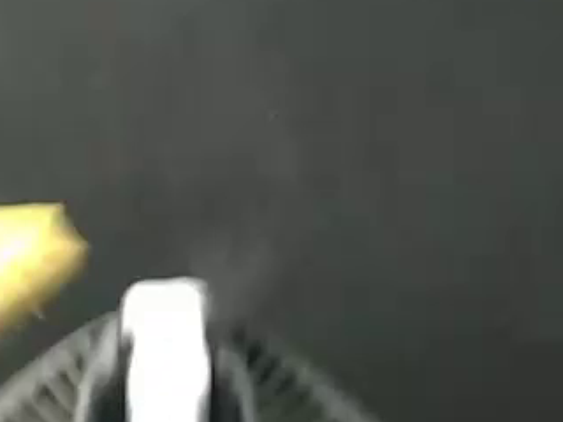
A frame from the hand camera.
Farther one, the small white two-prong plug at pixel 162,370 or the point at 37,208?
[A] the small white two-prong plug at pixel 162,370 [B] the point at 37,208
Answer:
[B] the point at 37,208
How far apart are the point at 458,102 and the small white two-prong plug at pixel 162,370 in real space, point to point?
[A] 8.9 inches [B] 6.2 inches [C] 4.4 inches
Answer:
[B] 6.2 inches
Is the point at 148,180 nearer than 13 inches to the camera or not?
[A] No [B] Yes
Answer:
[B] Yes
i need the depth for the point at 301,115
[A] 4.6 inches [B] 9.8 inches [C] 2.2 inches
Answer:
[B] 9.8 inches
